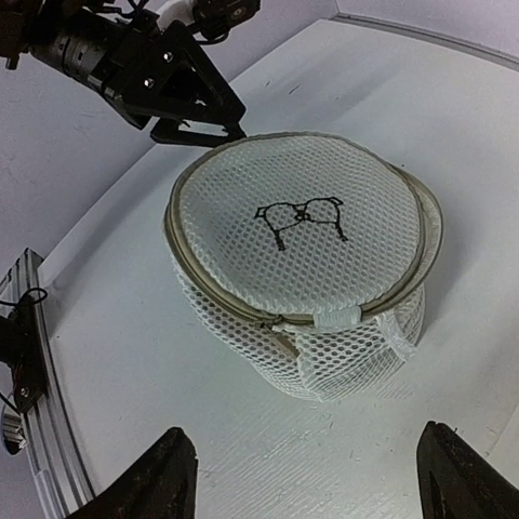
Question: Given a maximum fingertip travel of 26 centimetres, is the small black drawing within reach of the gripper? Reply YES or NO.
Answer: YES

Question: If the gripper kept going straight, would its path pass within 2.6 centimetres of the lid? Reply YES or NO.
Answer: YES

